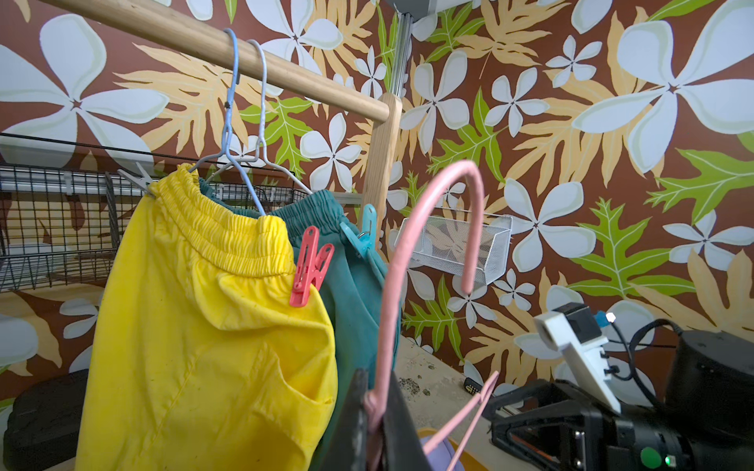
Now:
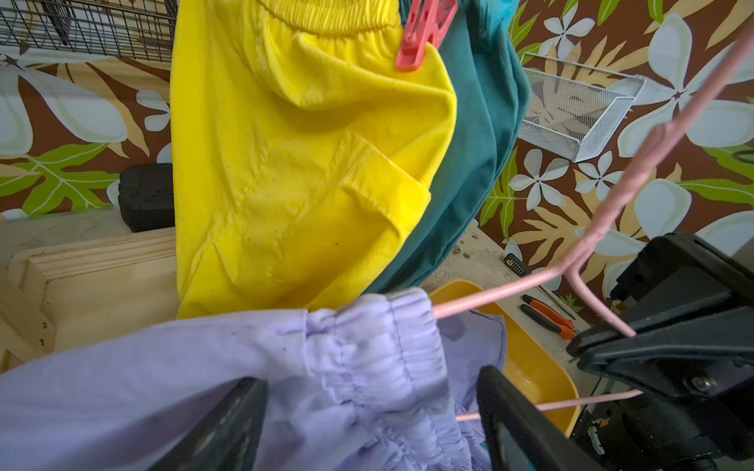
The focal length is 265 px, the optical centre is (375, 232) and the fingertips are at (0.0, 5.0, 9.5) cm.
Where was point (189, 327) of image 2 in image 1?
out of view
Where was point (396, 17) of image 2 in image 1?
[290, 265]
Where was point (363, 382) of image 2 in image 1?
out of view
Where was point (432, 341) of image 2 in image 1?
out of view
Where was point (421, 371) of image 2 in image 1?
out of view
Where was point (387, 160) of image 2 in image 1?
[286, 385]
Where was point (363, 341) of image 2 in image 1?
out of view
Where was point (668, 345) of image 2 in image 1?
out of view
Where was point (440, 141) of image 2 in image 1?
[326, 362]
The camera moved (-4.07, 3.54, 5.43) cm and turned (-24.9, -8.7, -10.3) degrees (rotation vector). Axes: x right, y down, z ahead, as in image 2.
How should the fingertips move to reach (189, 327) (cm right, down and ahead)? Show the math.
Match in image 1: out of view, so can't triangulate
Depth by eye ~ 8.7 cm
Right of the camera ~ -6.1 cm
Down from the camera ~ 2.9 cm
From the fingertips = (right, down, depth) - fingertips = (-6.1, 2.9, 8.7) - (0.0, 5.0, 9.5) = (-6.1, -2.1, -0.8) cm
Between the fingers? no
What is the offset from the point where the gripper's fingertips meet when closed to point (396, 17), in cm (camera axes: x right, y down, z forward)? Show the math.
Match in image 1: (290, 265)
Lens distortion: small, but non-square pixels can throw off triangulation
Depth by eye ~ 14.1 cm
Right of the camera ~ 1.1 cm
Down from the camera ~ -10.8 cm
From the fingertips = (right, down, depth) - fingertips = (1.1, -10.8, 14.1) - (0.0, 5.0, 9.5) = (1.1, -15.8, 4.6) cm
Between the fingers? no
